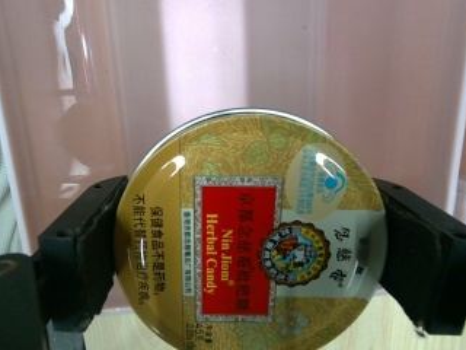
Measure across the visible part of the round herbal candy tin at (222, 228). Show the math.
Real span ≈ 6.0 cm
Edges: (115, 228), (385, 228)
Span in pixels = 385 − 115 = 270 px
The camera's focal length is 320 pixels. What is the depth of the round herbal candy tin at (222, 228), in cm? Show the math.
Distance from the camera = focal length × real span / span in pixels = 320 × 6.0 / 270 = 7.1 cm
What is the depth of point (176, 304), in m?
0.072
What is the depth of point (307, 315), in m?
0.072
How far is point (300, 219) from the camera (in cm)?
6.8
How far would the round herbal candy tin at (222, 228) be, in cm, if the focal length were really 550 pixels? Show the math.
Distance from the camera = focal length × real span / span in pixels = 550 × 6.0 / 270 = 12.2 cm
